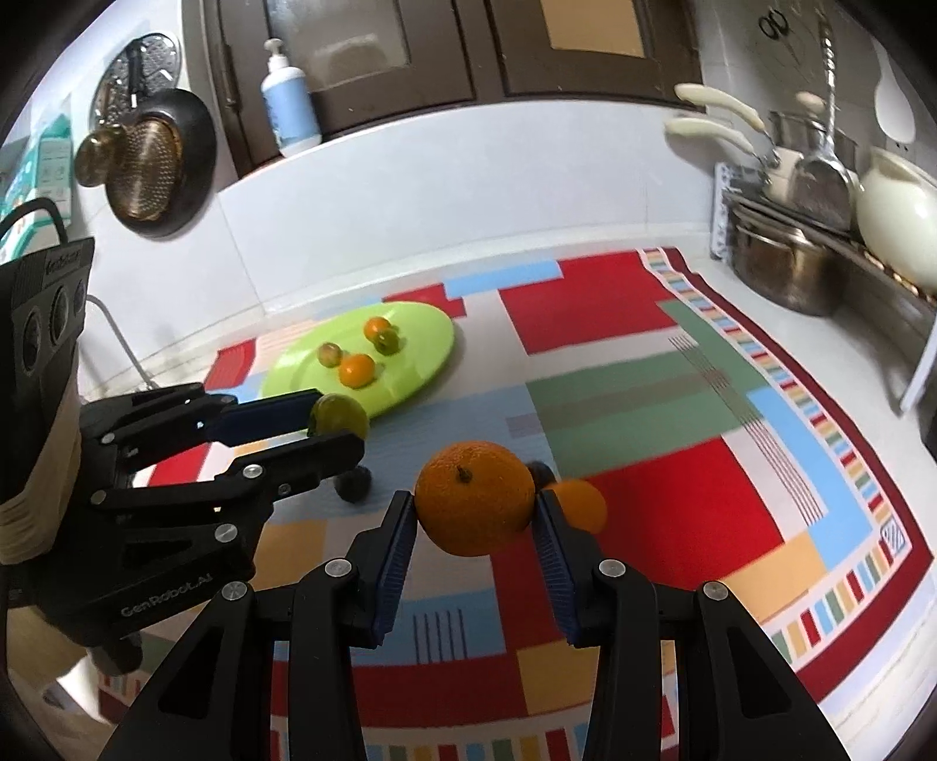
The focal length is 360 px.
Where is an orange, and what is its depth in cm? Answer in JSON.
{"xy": [473, 495], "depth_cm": 10.1}
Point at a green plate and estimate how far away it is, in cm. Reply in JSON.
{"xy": [427, 336], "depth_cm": 37.0}
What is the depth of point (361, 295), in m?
0.46
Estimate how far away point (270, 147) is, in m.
0.36
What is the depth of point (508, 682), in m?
0.14
